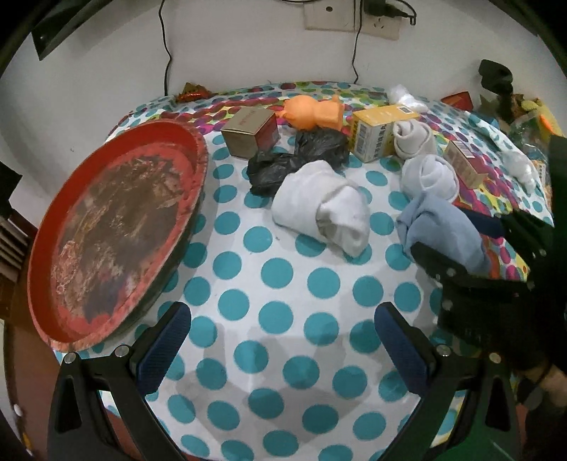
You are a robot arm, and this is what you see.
Prompt: Tell me how far into the scene the gold-and-red box at (251, 132) sits, measured from the camera.
Response: Roughly 188 mm.

Prompt: How far is the round red tray at (116, 230) from me, looking through this camera?
Response: Roughly 200 mm.

Prompt: Estimate depth: the orange toy at (313, 111).
Response: Roughly 213 mm.

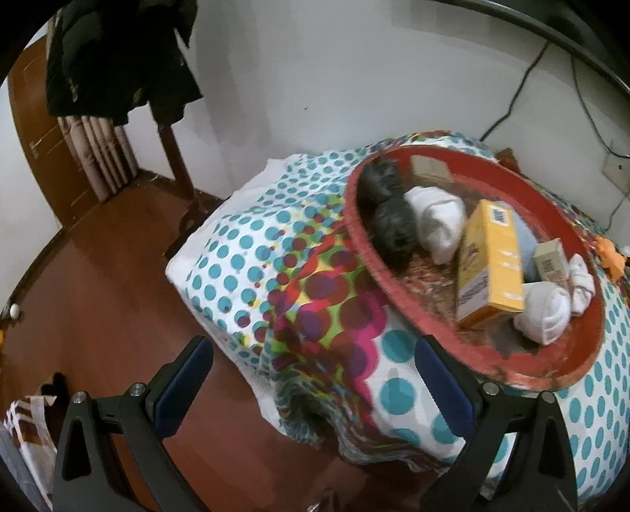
Prompt: Tell me how far into the scene the yellow box at (491, 268) sits, measured from the camera.
Response: Roughly 121 mm.

Prompt: How far is the spotted tablecloth at (283, 268) from me, looking through this camera?
Response: Roughly 361 mm.

Prompt: Estimate depth: the spot at (349, 73).
Response: Roughly 420 mm.

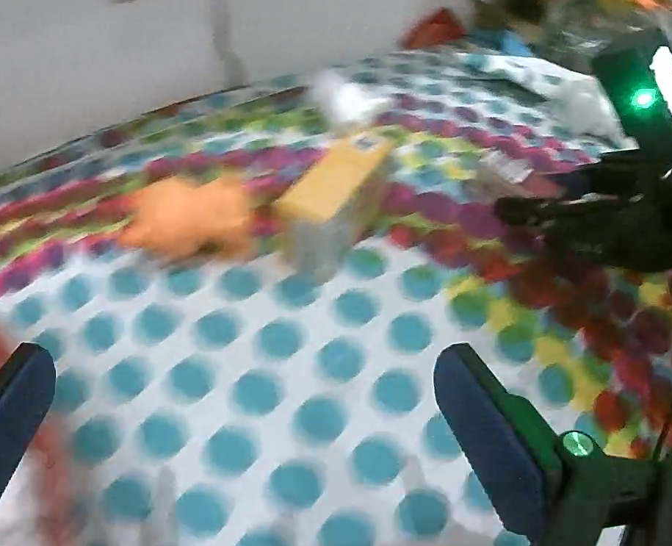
Prompt: Tell me how far into the scene the spot at (222, 129) sits, measured from the camera.
Response: Roughly 358 mm.

Prompt: How far is the orange toy at (192, 218) from me, looking through this camera?
Response: Roughly 242 mm.

Prompt: Estimate depth: the spot at (145, 76).
Response: Roughly 346 mm.

